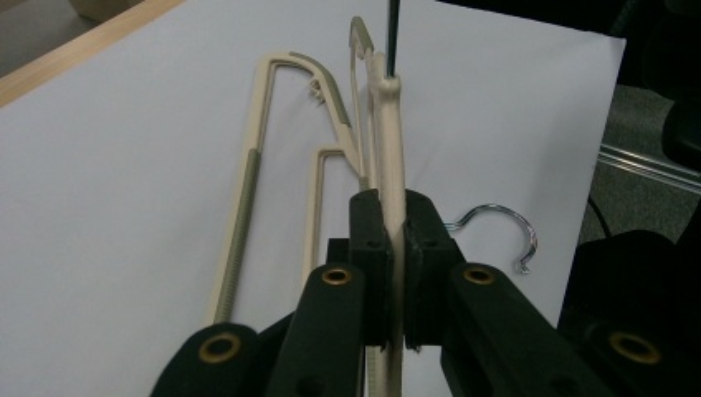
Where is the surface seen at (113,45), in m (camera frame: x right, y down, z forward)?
(-0.262, -0.169, 0.394)

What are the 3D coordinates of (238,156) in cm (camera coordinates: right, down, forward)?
(-8.9, -3.3, 28.9)

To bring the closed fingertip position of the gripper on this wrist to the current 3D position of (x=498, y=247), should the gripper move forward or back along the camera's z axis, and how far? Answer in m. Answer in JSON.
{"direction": "forward", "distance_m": 0.121}

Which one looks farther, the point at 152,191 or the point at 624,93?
the point at 624,93

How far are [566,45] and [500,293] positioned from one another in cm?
40.1

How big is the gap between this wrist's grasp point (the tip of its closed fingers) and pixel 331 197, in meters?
0.151

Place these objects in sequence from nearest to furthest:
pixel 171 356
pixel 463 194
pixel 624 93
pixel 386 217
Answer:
pixel 386 217, pixel 171 356, pixel 463 194, pixel 624 93

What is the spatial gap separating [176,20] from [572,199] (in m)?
0.458

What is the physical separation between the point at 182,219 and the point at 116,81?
0.659 feet

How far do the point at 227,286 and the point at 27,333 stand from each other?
118mm

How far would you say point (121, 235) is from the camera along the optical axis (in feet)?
0.811

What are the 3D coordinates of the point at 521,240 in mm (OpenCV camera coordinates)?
(114, 28, 235)

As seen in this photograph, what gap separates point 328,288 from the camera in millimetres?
68

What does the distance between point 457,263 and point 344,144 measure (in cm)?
21.8

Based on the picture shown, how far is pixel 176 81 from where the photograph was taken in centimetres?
35.2

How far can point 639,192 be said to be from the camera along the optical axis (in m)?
1.084

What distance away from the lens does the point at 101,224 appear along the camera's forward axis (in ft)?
0.831

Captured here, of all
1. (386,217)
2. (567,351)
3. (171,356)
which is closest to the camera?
(567,351)

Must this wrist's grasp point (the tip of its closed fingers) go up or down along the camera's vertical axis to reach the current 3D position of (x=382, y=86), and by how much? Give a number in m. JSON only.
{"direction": "up", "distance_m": 0.035}

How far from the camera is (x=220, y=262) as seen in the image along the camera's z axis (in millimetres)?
227

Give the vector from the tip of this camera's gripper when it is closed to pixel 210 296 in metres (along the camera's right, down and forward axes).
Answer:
(-0.095, 0.054, 0.105)

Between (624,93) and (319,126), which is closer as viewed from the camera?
(319,126)

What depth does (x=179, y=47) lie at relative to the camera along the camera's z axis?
15.37 inches

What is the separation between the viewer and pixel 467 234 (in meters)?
0.240

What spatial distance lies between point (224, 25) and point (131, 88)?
0.134m

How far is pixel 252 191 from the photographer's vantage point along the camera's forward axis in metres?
0.265

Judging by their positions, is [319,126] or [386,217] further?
[319,126]
